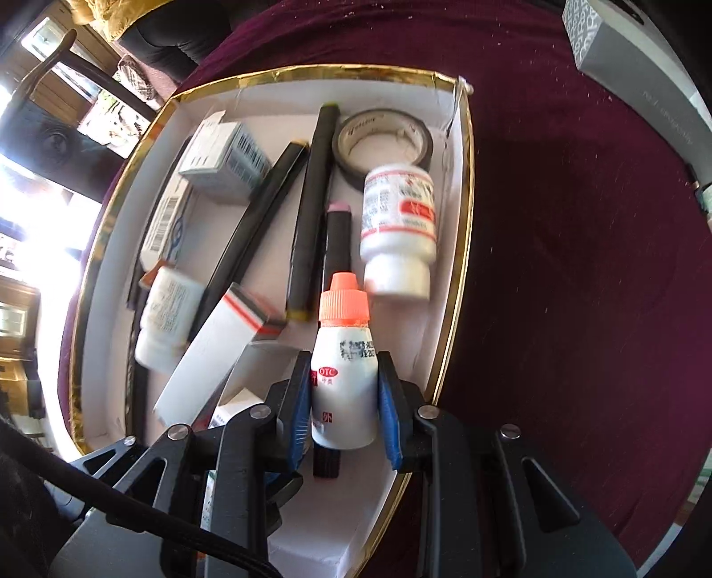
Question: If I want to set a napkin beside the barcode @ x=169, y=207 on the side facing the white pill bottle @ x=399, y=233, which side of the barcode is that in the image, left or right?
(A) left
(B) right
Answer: B

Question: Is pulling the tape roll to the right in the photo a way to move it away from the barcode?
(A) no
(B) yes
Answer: B

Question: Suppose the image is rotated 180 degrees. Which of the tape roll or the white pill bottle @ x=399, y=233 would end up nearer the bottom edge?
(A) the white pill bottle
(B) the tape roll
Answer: B

